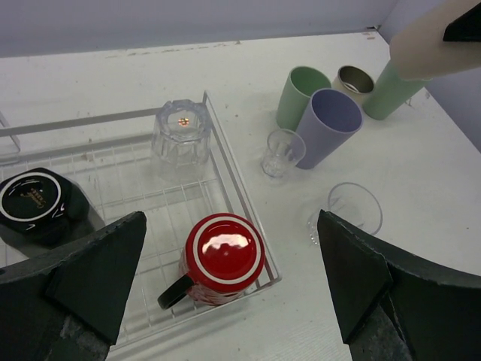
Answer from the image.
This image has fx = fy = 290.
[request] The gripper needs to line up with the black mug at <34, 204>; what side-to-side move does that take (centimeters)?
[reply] 17 centimeters left
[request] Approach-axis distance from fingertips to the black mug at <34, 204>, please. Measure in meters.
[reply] 0.07 meters
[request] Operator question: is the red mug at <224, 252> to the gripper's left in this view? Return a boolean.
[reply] true
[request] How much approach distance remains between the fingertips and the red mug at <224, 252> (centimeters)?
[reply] 6 centimeters
